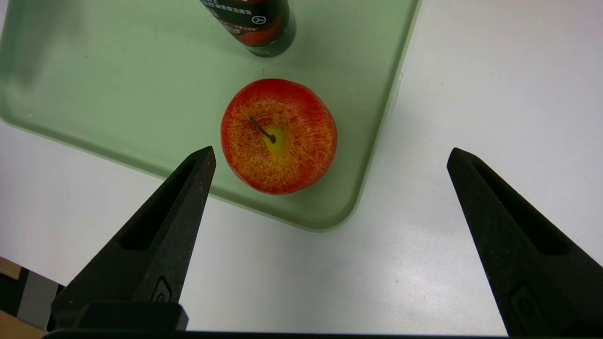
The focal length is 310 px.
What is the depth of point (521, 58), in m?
0.222
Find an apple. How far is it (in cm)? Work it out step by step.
Position in the image: (279, 130)
Edges: (221, 136), (337, 136)
Size in pixels = 337 - 221 = 116 px
Real size ~ 7.4 cm
Depth = focal length * real size / size in pixels = 310 * 7.4 / 116 = 19.8 cm
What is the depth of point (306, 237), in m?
0.256
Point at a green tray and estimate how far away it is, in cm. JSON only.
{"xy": [126, 71], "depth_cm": 28.6}
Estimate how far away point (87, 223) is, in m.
0.301
